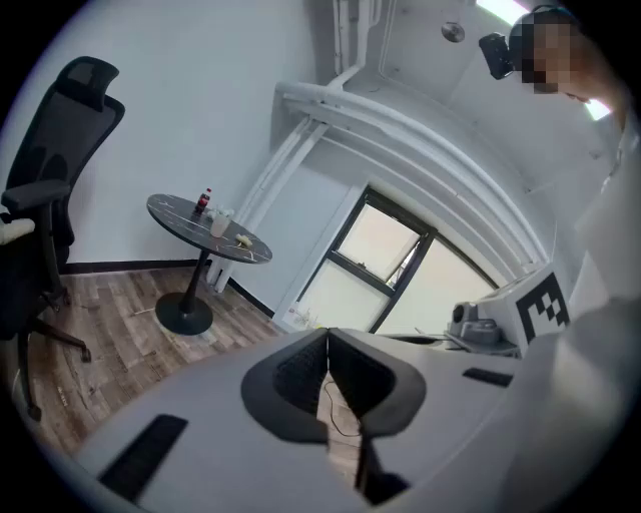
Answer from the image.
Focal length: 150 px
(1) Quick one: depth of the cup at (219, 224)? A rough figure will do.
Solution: The camera is separated from the cup at (219, 224) by 0.6 meters.
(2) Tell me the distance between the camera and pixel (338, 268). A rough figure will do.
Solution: The range from the camera to pixel (338, 268) is 1.7 meters.
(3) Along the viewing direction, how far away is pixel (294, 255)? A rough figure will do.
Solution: From the viewpoint of this photo, pixel (294, 255) is 1.4 meters away.
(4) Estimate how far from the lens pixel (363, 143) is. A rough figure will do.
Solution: Judging by eye, pixel (363, 143) is 1.3 meters from the camera.
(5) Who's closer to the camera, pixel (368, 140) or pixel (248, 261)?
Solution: Looking at pixel (368, 140) and pixel (248, 261), the camera sits closer to pixel (248, 261).
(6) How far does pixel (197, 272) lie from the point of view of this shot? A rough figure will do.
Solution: The range from the camera to pixel (197, 272) is 0.8 meters.
